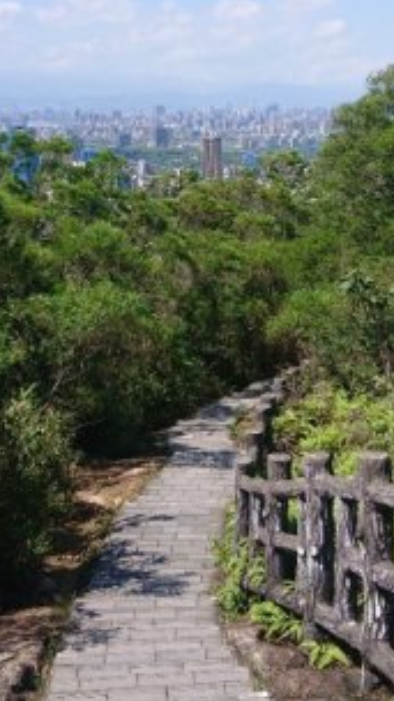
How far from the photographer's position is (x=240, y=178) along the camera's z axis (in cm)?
3485

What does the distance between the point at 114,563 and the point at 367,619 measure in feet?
16.2

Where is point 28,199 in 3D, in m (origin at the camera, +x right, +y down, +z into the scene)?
(-3.33, -3.00, 19.56)

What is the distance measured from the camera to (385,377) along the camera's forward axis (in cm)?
1417

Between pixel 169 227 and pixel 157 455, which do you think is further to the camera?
pixel 169 227

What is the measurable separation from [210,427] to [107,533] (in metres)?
7.67

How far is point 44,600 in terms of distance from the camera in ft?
26.6

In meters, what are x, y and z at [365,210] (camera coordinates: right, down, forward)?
(4.17, -3.46, 24.32)

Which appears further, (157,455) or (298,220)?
(298,220)

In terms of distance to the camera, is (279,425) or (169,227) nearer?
(279,425)

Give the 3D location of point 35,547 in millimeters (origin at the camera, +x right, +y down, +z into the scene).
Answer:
(-1370, 1667, 8610)

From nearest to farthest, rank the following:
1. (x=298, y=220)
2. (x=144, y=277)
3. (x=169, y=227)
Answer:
(x=144, y=277), (x=169, y=227), (x=298, y=220)

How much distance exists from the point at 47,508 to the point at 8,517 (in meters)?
1.09

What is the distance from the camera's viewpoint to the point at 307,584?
5.90 meters

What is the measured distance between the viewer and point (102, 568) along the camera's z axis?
30.5ft

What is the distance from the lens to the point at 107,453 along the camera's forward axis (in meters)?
16.3

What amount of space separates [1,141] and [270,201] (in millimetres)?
8777

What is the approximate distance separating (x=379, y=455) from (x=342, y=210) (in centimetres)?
2076

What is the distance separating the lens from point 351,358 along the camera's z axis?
50.9 ft

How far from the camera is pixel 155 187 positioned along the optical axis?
46.9m

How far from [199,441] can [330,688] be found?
11.7m

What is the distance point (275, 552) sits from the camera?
696 centimetres

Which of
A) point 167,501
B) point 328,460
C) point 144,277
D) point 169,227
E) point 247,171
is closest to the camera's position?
point 328,460
